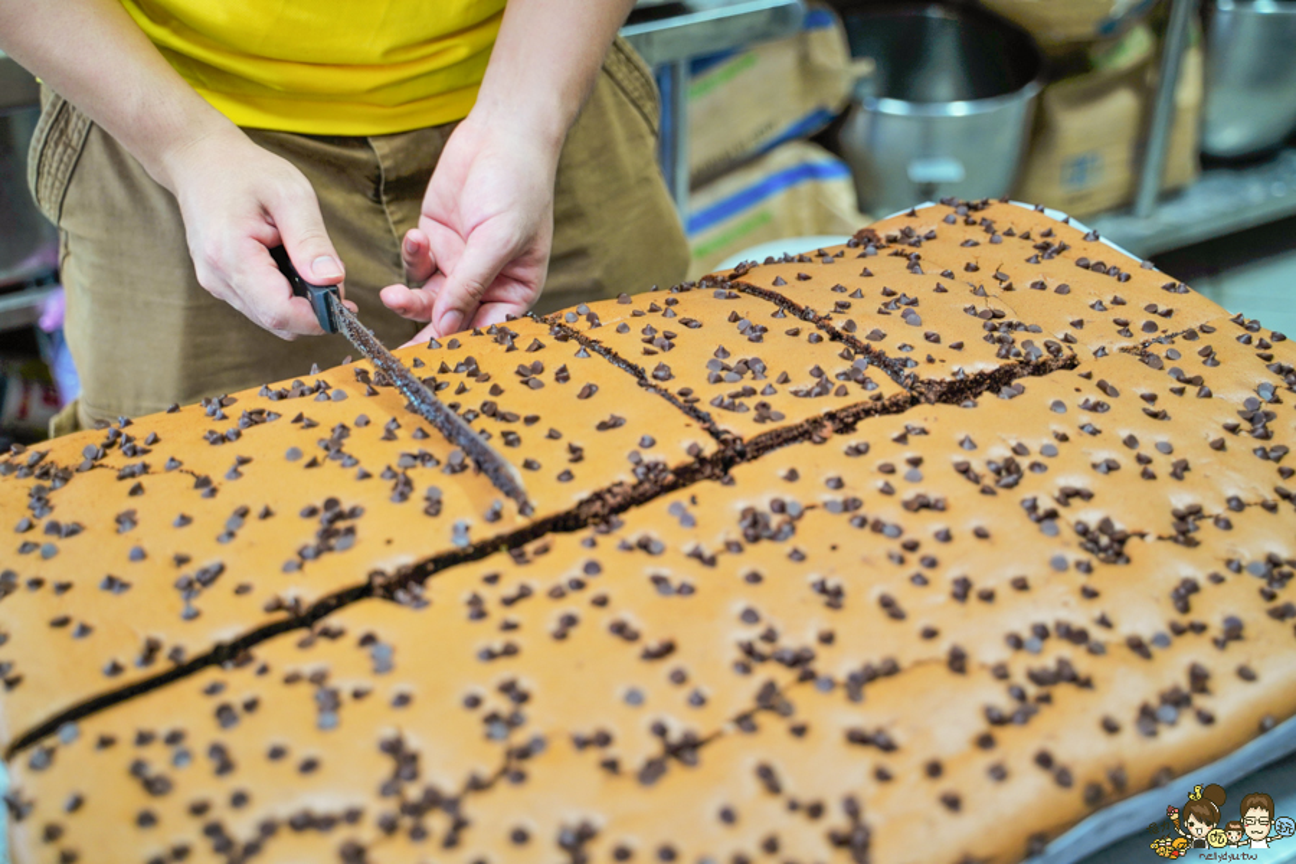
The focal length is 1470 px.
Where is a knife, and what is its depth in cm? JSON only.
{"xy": [405, 382], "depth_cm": 95.3}
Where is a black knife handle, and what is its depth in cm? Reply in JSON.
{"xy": [308, 290], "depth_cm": 100.1}
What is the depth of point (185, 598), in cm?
83.3
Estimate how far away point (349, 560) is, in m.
0.849
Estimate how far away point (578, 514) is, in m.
0.885
